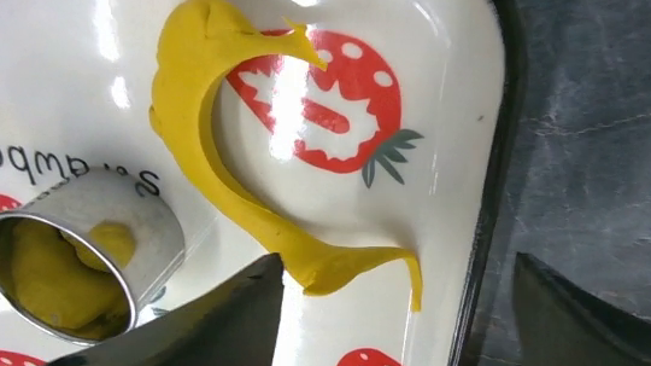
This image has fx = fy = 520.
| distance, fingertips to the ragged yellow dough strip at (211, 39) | 8.3 cm |
